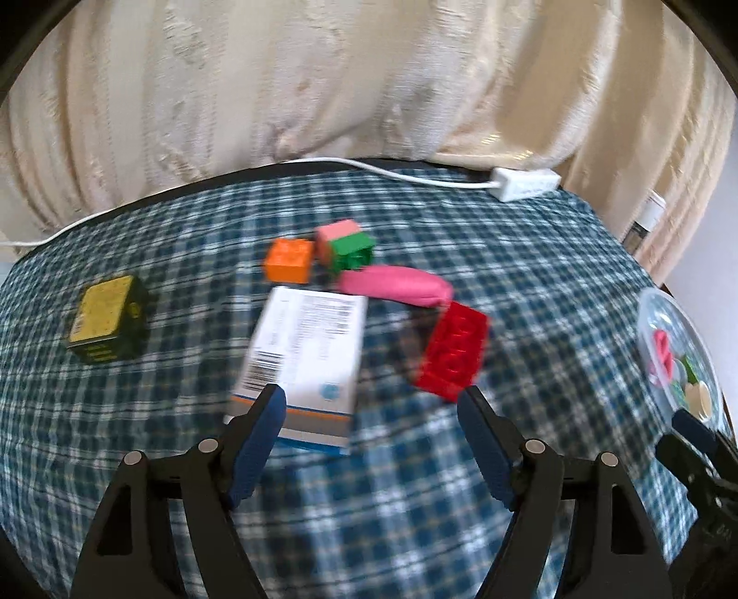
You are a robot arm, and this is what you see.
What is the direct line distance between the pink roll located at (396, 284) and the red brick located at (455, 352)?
~2.4 inches
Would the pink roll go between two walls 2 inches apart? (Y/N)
Y
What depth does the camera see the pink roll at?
~7.6 inches
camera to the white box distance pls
~6.1 inches
